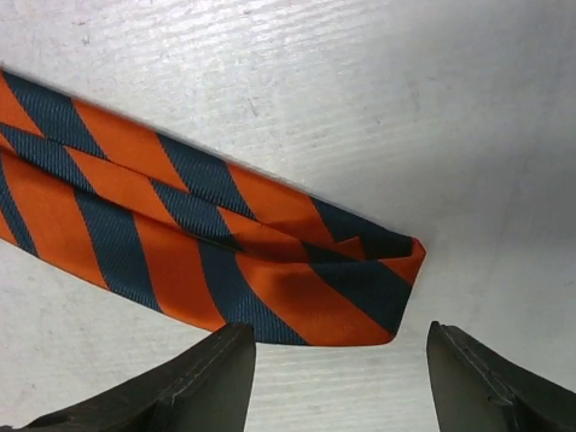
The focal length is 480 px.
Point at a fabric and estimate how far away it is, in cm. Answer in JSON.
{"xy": [176, 228], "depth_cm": 19.4}
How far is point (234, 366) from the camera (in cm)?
12.5
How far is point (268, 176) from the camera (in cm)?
18.5
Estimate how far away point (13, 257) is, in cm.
21.4
